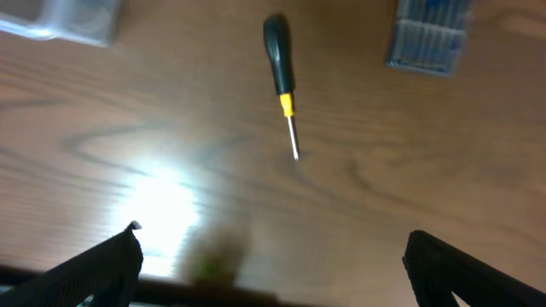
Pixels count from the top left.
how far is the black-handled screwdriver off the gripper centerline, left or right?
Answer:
right 0.4 centimetres
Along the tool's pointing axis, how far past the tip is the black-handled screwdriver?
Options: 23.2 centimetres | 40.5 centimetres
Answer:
23.2 centimetres
